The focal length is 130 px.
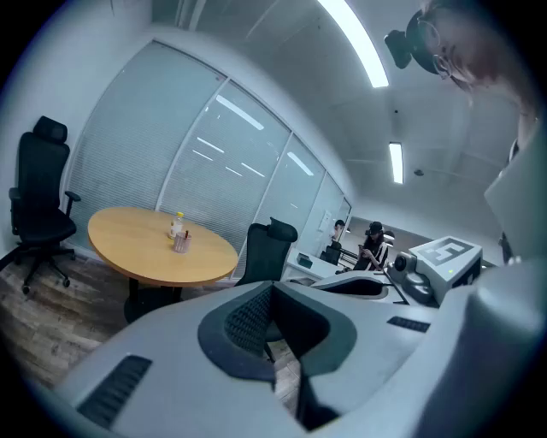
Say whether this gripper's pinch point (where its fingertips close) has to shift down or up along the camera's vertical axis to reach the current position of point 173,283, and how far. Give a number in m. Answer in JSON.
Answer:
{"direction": "down", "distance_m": 0.195}

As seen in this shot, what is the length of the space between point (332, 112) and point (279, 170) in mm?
1969

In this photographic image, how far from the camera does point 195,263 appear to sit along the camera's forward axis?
578 mm

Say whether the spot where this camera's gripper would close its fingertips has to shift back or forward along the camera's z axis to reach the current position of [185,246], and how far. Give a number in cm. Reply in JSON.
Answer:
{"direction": "forward", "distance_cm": 49.0}

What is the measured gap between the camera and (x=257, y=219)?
1789 millimetres

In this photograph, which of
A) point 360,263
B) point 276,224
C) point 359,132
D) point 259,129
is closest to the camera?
point 276,224

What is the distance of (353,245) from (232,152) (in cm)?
445.9

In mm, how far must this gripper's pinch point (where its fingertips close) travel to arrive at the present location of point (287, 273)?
1329

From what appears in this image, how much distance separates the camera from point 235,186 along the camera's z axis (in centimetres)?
147.9

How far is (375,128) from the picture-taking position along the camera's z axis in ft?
6.717

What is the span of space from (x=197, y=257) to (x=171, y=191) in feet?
2.914

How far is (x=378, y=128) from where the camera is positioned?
2009 millimetres

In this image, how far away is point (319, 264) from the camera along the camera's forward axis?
62.60 inches

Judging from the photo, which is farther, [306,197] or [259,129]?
[306,197]

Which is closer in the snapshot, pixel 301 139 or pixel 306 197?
pixel 301 139

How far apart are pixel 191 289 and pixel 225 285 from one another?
48.7 centimetres

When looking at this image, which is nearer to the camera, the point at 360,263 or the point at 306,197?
the point at 360,263

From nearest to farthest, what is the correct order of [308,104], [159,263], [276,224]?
1. [159,263]
2. [276,224]
3. [308,104]

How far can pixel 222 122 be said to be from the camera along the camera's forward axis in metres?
1.172

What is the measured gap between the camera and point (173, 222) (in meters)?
0.677

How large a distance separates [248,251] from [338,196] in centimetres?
289.6

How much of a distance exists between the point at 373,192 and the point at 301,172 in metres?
3.204

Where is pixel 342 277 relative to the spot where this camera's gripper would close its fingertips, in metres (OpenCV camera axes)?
(0.078, 0.020, 0.033)

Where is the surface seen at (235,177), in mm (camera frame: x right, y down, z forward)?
(-450, -487, 1448)

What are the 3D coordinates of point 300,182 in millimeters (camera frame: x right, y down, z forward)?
(451, -611, 2107)

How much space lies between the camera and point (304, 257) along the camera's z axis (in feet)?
4.657

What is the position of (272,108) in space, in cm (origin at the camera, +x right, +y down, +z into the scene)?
(-2.0, -148.5, 142.0)
